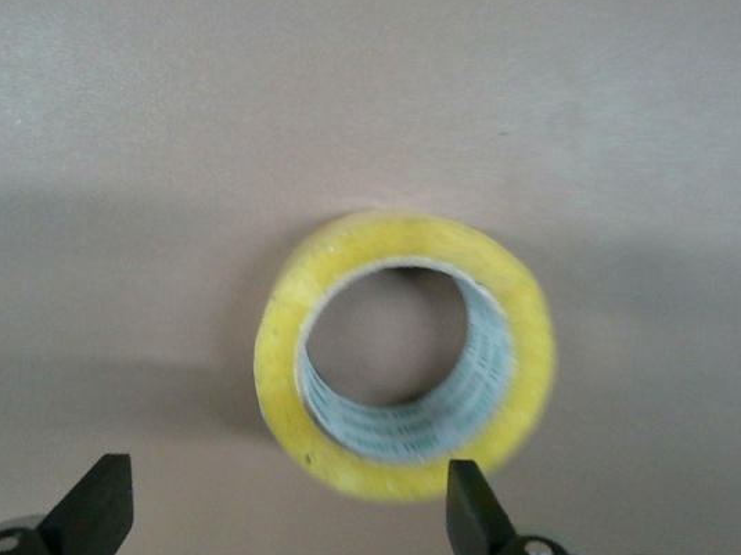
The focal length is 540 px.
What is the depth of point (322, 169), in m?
0.225
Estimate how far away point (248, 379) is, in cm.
24.2
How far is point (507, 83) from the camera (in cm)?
22.0
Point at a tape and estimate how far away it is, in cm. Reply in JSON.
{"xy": [382, 453], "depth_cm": 20.8}
